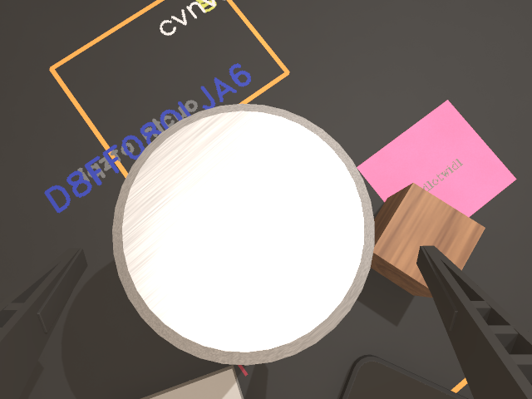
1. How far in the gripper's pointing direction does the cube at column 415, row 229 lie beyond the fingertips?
6.7cm
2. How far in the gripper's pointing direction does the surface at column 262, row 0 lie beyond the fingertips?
18.6cm
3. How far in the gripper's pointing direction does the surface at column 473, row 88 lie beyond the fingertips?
15.3cm
